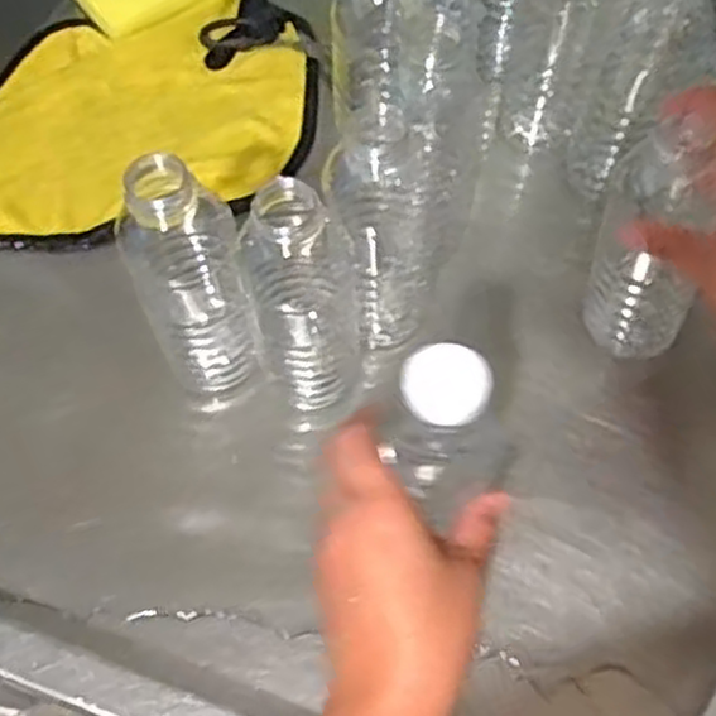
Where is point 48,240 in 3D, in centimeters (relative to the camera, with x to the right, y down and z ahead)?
(-19.7, -7.5, 61.3)

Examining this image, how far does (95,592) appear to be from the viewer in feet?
1.670

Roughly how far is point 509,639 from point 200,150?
0.362 metres

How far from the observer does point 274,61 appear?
2.209ft

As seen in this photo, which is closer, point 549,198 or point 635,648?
point 635,648

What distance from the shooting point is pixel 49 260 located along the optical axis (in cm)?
60.9

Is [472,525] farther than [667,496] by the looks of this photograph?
No

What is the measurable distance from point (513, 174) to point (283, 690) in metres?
0.362

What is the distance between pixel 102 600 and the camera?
50.6 cm

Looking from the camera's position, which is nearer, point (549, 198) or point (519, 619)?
point (519, 619)

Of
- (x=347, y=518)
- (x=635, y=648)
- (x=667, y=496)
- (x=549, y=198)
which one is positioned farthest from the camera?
(x=549, y=198)

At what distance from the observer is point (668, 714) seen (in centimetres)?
47.1

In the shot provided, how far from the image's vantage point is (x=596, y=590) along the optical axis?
0.508 metres

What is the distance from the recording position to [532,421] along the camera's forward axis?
546mm

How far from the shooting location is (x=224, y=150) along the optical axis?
2.076 feet

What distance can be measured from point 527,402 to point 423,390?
190 mm

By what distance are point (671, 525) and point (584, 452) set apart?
6.1cm

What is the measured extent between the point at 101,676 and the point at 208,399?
0.161 meters

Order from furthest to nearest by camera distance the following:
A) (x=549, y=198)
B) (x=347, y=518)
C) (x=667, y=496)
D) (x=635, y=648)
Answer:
(x=549, y=198), (x=667, y=496), (x=635, y=648), (x=347, y=518)

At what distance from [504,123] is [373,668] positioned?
1.303 ft

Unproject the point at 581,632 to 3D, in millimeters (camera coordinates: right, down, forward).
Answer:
(115, 141, 496)

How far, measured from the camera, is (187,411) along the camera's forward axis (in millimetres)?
561

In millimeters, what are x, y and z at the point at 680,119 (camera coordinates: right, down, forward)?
(147, -109, 434)
